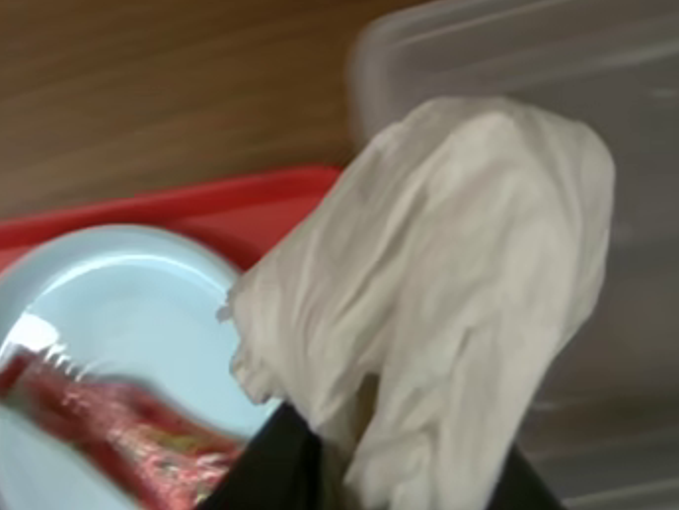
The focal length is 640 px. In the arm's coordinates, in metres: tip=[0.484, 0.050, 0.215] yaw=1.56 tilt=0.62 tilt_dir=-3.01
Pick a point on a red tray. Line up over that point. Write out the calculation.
Red tray: at (239, 212)
Spot straight below the gripper: (379, 408)
Offset right in the image ~ -0.097 m
Offset up in the image ~ 0.058 m
Image right, in the arm's axes = (cos(yaw), sin(yaw)) = (cos(1.56), sin(1.56)) = (0.011, 1.000)
Image up, in the arm's axes = (-sin(yaw), cos(yaw)) = (-1.000, 0.011)
Move = offset right * image right + offset up * image up = -0.097 * (0.011, 1.000) + 0.058 * (-1.000, 0.011) = (-0.059, -0.096) m
Target = tip + move = (0.484, 0.050) + (-0.059, -0.096) = (0.425, -0.046) m
Length of the move = sqrt((-0.059)**2 + (-0.096)**2) = 0.113 m
Already lined up (within 0.02 m)? 0.113 >= 0.02, so no
